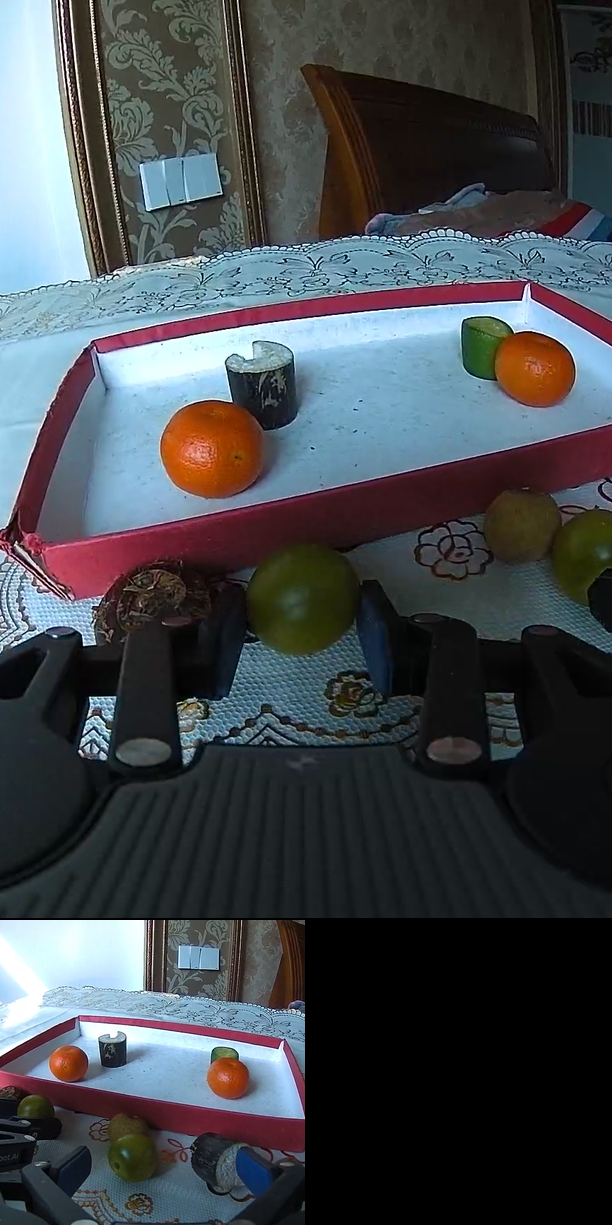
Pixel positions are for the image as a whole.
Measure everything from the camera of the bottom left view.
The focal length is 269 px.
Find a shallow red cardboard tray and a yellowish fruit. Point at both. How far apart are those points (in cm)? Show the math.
Shallow red cardboard tray: pixel (157, 1110), depth ≈ 20.8 cm
Yellowish fruit: pixel (128, 1127), depth ≈ 19.4 cm
Offset across the image ≈ 2.3 cm
Depth offset = 20.8 − 19.4 = 1.4 cm
Straight-line distance = √(offset across the image² + depth offset²) = √(2.3² + 1.4²) = 2.7 cm
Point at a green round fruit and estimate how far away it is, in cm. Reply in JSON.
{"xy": [132, 1158], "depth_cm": 16.6}
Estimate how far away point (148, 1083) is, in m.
0.286
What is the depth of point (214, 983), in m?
1.013
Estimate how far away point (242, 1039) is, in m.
0.348
